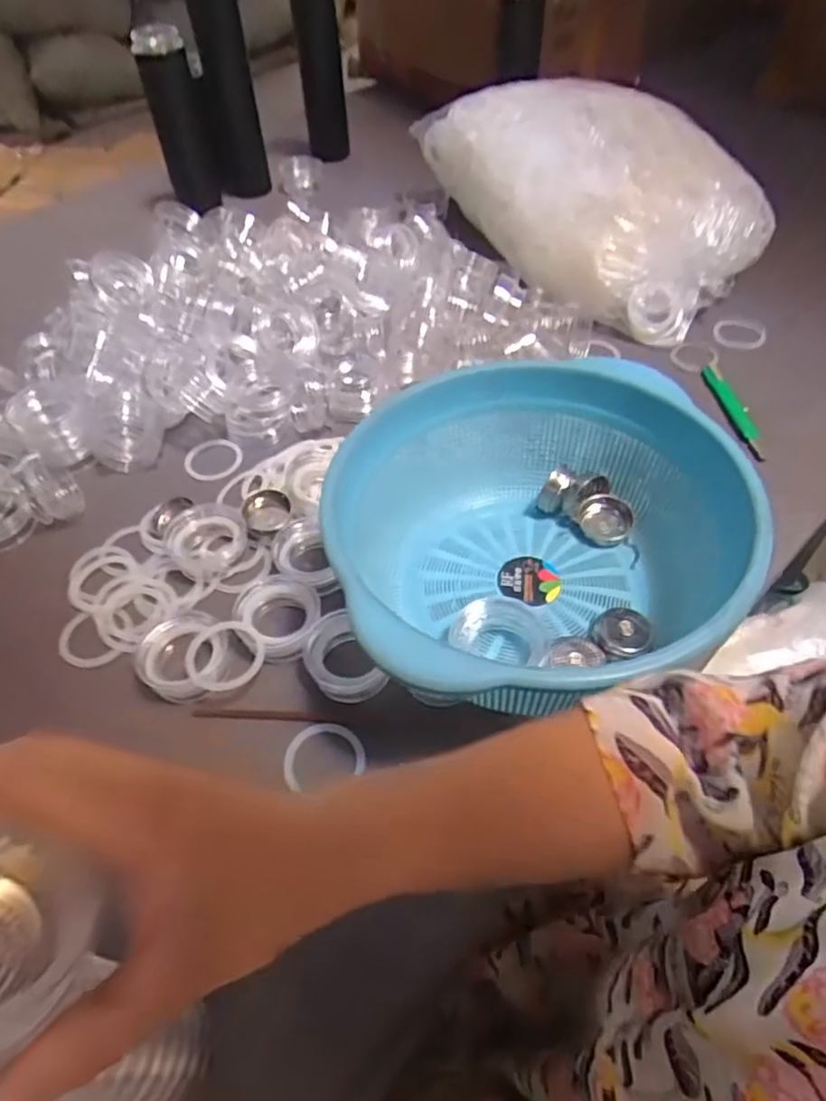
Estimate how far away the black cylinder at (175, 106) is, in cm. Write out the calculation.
Edge pixels: (151, 22), (208, 210)
Actual size ≈ 28.6 cm
Size in the image = √((208 - 151)² + (210 - 22)²) = 196 px
Focal length ≈ 670 px
Distance from the camera = focal length · actual size / size in the image = 670 · 28.6 / 196 = 97.8 cm
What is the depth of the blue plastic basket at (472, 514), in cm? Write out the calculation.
Edge pixels: (319, 528), (773, 528)
Actual size ≈ 32.6 cm
Size in the image = 773 - 319 = 454 px
Distance from the camera = focal length · actual size / size in the image = 670 · 32.6 / 454 = 48.1 cm
